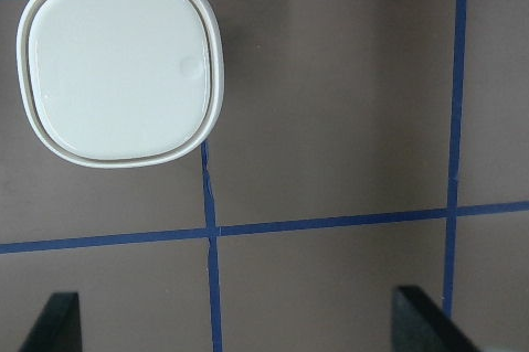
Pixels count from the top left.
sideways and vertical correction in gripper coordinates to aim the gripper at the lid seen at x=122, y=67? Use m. Left 0.059 metres, up 0.073 metres
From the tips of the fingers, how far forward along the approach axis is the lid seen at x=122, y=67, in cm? ~17.4 centimetres
